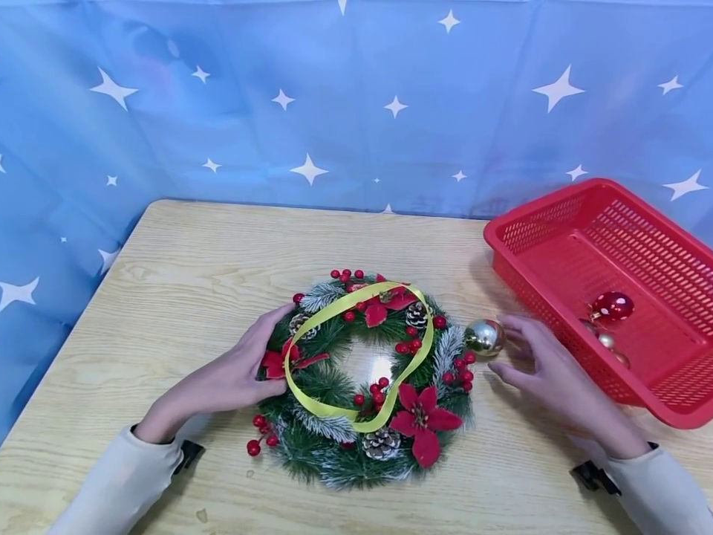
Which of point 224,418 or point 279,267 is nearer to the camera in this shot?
point 224,418

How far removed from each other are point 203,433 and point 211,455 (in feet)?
0.109

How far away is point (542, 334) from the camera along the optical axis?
0.429 m

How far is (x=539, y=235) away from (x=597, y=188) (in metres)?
0.120

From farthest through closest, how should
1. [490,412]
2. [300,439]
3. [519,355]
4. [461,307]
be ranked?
[461,307], [519,355], [490,412], [300,439]

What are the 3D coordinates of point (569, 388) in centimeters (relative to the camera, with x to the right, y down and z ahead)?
(23.8, 15.0, 38.1)

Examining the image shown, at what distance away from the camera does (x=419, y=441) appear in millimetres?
385

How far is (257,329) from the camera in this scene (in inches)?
17.25

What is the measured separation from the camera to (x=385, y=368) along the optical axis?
19.42 inches

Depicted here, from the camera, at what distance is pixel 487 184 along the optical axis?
58.6 cm

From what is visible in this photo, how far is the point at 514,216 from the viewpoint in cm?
50.9

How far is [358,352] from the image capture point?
0.510 metres

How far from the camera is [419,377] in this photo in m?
0.437

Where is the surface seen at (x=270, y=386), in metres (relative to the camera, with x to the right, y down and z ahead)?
(-0.098, 0.151, 0.408)

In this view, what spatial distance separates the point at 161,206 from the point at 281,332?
413mm

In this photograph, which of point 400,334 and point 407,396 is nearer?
point 407,396

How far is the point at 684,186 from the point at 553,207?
0.212 meters

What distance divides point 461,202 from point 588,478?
1.532 feet

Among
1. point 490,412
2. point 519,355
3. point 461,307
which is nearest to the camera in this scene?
point 490,412

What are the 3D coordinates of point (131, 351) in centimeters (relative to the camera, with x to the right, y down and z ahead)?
(-32.3, 13.4, 52.0)

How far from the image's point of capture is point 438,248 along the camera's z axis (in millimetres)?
614

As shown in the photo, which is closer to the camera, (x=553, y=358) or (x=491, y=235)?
(x=553, y=358)

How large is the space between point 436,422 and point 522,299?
267 mm
